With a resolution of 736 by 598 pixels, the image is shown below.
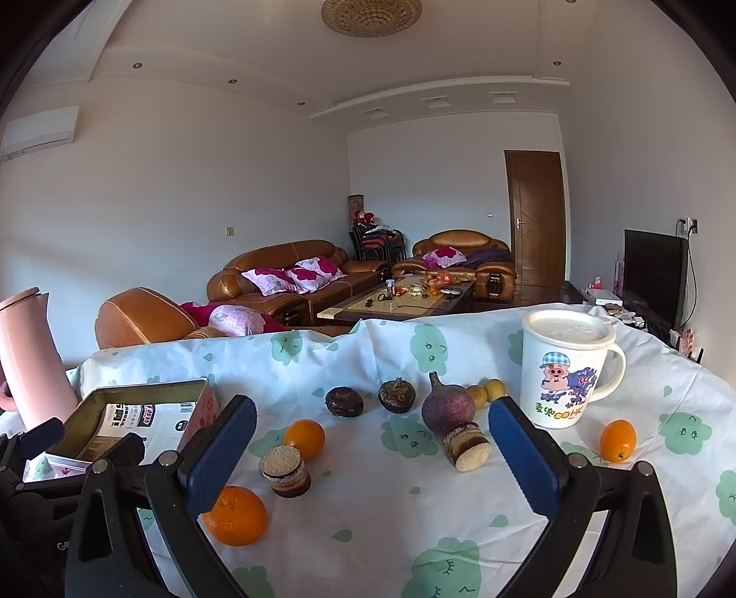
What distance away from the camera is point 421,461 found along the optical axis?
0.213m

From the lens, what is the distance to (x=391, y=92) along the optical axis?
290.7cm

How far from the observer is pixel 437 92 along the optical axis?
2.821 meters

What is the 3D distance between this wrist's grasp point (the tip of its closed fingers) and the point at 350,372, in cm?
18.8

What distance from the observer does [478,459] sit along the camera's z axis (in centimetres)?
19.0

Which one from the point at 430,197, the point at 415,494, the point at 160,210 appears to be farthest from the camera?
the point at 430,197

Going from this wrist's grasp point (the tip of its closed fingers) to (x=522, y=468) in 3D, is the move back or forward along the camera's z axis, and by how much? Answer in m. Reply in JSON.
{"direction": "back", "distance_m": 0.056}

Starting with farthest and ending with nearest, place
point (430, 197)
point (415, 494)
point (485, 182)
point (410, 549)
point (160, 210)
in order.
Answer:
point (430, 197) > point (485, 182) > point (160, 210) > point (415, 494) > point (410, 549)

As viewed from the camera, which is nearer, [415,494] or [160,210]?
[415,494]

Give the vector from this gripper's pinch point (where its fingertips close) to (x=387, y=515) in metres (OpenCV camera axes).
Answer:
(0.010, 0.103, 0.034)

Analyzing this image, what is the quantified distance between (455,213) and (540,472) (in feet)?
14.585

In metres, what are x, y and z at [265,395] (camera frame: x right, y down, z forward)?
(-0.123, 0.092, 0.305)

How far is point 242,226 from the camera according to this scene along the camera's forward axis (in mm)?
2760

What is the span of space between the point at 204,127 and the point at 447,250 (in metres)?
3.317

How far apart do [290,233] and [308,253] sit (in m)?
0.407

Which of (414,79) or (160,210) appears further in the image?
(414,79)

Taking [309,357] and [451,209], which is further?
[451,209]

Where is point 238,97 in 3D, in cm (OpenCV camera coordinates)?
(-158.2, -260.3, 231.8)

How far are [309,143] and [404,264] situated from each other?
2.321m

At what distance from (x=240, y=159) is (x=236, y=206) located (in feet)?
1.928

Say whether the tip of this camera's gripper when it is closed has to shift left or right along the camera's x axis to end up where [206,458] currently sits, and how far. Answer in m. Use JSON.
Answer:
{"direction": "left", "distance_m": 0.050}

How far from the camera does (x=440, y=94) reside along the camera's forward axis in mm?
2891

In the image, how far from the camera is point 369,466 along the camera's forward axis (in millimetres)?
214

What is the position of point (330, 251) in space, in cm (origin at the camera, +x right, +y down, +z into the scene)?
(-54.7, -87.3, 370.8)

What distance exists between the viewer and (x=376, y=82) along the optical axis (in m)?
2.691

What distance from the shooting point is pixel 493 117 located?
3269 mm

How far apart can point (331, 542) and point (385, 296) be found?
74.81 inches
